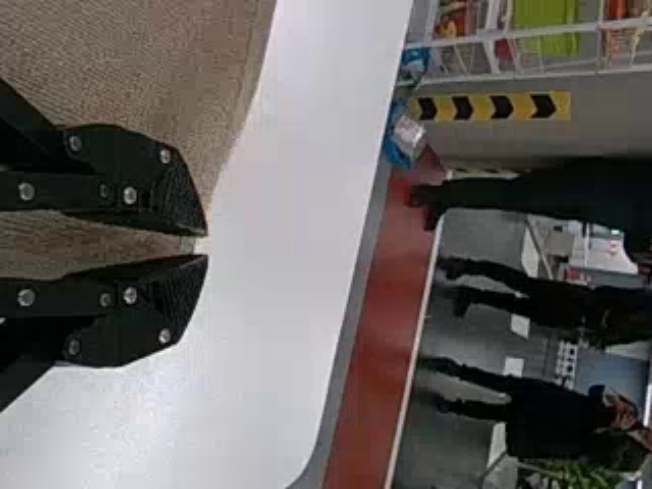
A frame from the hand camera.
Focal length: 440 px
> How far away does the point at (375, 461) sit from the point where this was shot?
100.2 in
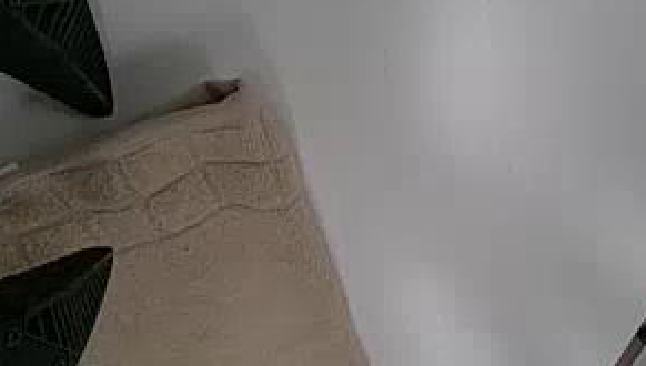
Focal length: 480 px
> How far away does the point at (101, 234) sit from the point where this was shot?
8.3 in
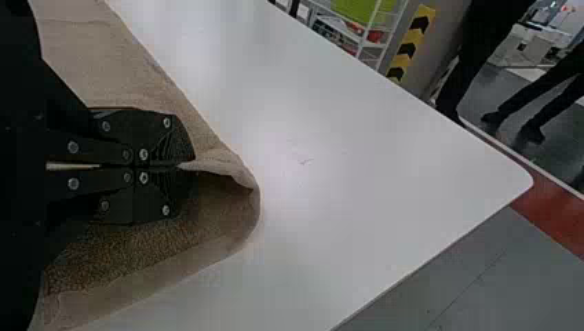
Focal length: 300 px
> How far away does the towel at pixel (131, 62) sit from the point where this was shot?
13.3 in
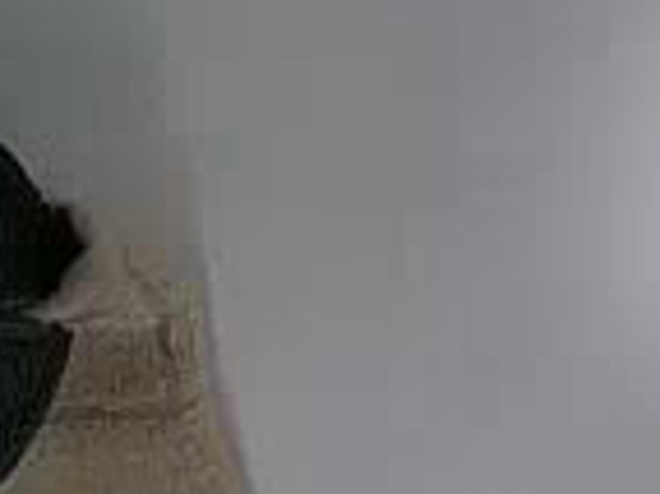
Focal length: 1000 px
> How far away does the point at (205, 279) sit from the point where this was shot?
9.2 in
